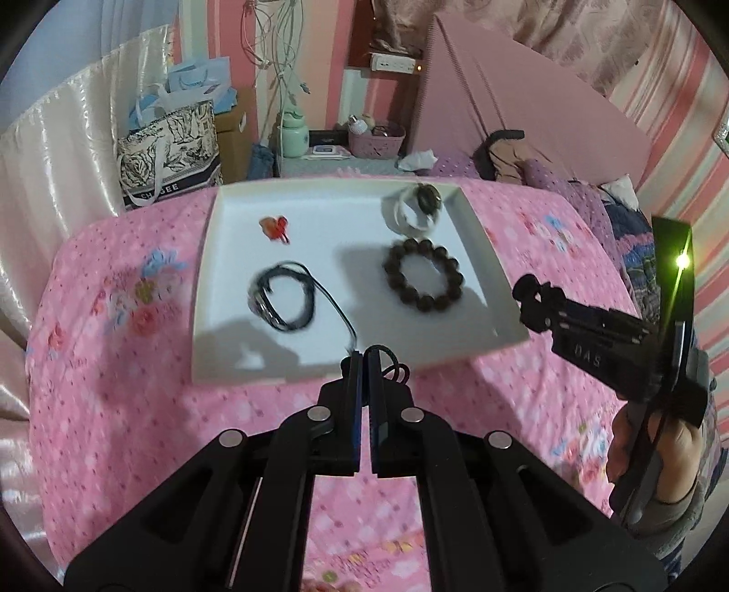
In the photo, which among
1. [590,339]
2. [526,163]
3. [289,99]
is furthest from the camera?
[526,163]

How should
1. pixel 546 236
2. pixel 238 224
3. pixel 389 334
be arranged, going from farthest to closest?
pixel 546 236 > pixel 238 224 > pixel 389 334

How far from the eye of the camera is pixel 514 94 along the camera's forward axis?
75.4 cm

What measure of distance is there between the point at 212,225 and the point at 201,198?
0.088 m

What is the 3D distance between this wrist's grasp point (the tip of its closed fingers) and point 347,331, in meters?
0.143

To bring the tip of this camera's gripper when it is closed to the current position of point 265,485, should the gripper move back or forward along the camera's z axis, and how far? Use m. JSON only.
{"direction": "back", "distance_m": 0.081}

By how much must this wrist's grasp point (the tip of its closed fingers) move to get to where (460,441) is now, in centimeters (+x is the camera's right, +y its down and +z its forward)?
(2.9, 1.0, -6.0)

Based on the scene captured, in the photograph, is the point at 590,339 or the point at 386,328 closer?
the point at 590,339

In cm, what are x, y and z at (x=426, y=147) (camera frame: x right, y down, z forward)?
(22.2, -51.0, 89.6)

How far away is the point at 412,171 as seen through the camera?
2.975 feet

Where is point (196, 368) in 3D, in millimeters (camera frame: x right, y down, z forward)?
(-141, 66, 201)

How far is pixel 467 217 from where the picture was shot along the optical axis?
14.24 inches

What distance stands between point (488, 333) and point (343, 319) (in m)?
0.165

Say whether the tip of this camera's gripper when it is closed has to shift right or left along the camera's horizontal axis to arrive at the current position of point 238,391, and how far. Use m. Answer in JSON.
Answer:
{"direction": "left", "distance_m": 0.114}

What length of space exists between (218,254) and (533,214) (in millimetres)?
492

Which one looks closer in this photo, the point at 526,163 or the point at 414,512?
the point at 414,512

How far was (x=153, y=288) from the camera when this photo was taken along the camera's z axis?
0.806ft

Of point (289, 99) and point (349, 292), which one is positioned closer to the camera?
point (349, 292)

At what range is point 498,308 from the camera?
12.13 inches

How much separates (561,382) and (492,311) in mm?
134

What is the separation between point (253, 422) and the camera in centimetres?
21.5

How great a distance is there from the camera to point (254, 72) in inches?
25.36

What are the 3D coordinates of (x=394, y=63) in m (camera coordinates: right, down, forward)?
(0.097, -0.734, 0.687)

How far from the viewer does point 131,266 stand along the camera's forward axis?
25.6 cm

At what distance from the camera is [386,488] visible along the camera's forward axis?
0.201 metres

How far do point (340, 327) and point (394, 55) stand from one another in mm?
910

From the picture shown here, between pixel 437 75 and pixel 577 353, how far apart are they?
908 mm
